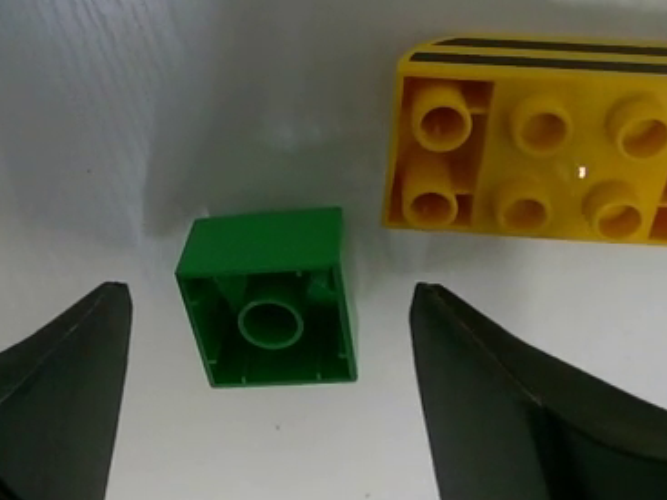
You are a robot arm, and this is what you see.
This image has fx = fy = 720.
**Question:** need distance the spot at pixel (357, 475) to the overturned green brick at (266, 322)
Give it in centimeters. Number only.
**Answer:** 7.7

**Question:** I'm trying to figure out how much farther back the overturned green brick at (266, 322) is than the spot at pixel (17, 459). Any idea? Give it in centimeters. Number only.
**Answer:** 6.4

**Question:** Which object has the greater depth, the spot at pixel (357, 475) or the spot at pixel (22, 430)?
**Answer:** spot at pixel (357, 475)

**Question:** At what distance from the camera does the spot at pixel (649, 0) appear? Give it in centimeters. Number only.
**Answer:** 12.3

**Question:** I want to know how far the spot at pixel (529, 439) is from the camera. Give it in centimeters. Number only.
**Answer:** 8.3

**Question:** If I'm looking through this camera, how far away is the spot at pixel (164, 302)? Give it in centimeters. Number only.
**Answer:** 16.9

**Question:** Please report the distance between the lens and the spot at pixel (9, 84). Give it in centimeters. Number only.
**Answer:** 13.6

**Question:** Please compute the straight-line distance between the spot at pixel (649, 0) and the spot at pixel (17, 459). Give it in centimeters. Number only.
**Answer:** 12.0

